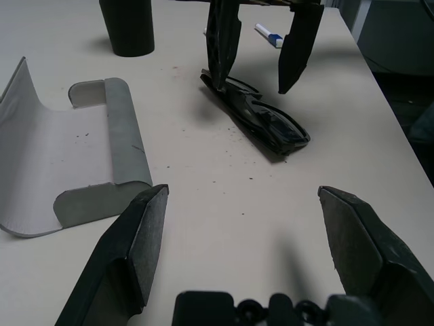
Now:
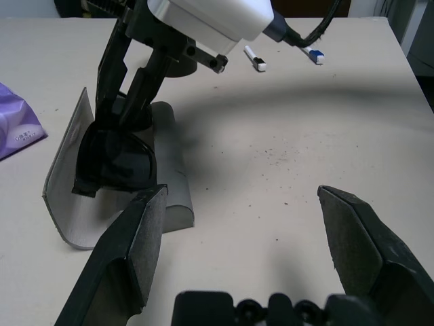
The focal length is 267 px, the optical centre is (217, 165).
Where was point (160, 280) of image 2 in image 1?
hidden
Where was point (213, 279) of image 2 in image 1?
[177, 258]
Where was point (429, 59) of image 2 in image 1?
[372, 55]
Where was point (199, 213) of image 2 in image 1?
hidden
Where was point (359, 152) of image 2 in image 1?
[319, 128]
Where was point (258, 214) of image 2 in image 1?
[223, 190]
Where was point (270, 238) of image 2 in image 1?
[235, 213]
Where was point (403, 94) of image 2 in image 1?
[356, 76]
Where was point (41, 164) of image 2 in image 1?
out of view
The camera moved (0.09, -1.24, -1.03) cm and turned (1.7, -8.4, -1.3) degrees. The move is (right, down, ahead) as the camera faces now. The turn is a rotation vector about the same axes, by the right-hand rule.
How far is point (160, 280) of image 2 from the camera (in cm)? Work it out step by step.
Match in image 1: hidden, so can't triangulate
Depth ~ 15.8 cm
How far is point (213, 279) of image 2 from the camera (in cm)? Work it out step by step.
Match in image 1: (177, 258)
Lens distortion: small
Without the rotation = (177, 258) rotated by (-1.7, 8.4, 1.3) degrees = (214, 265)
Parallax in y = 265 - 279 = -14 px
Pixels from centre = 265 - 165 = 100 px
Depth = (focal length * move down - pixels from centre * move ahead) / parallax = (267 * (-1.24) - 100 * (-1.03)) / (-14) = (-331.08 - (-103)) / (-14) = -228.08 / (-14) = 16.3 cm
